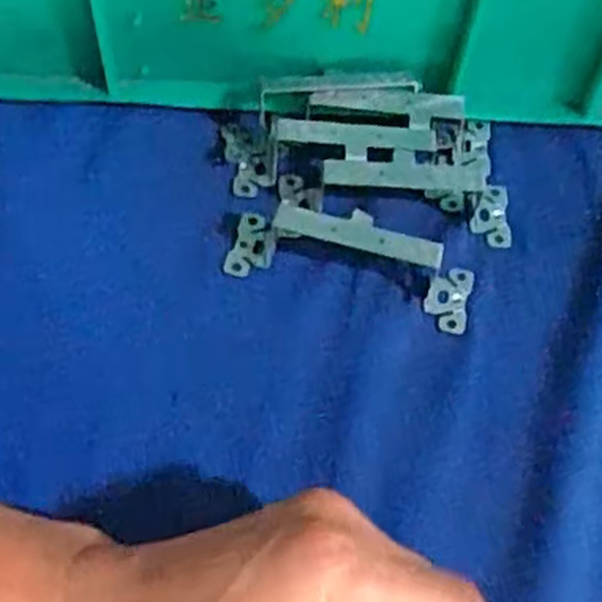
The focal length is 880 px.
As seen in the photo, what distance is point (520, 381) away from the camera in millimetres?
368

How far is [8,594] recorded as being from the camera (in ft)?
0.834

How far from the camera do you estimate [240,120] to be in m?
0.414

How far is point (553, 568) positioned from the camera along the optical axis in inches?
12.68

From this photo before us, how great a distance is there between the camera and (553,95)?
42.2cm

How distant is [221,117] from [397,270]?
0.112 metres

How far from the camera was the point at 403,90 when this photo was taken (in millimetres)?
399

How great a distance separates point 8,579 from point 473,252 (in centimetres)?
23.7

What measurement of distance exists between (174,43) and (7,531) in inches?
8.78

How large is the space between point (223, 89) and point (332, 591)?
25.5cm

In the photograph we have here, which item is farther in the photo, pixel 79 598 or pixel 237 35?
pixel 237 35

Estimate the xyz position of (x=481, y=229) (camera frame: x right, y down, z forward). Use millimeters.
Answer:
(82, -32, 399)

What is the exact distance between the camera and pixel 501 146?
0.422 meters

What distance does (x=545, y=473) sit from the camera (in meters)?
0.344

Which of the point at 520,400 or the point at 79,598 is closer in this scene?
the point at 79,598

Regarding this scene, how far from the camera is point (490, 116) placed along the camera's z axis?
1.408 feet

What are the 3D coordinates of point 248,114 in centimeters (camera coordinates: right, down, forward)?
(-2.4, -8.7, 41.4)

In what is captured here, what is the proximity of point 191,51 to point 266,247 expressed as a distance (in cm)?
9.4

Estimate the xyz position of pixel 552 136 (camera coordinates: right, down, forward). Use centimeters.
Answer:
(12.2, -8.0, 42.9)

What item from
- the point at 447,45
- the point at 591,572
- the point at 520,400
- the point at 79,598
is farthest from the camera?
the point at 447,45

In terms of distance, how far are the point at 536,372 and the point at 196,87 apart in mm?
201

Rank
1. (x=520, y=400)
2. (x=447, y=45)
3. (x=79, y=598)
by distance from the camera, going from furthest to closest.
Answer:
(x=447, y=45) > (x=520, y=400) > (x=79, y=598)

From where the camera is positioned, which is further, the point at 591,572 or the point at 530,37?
the point at 530,37
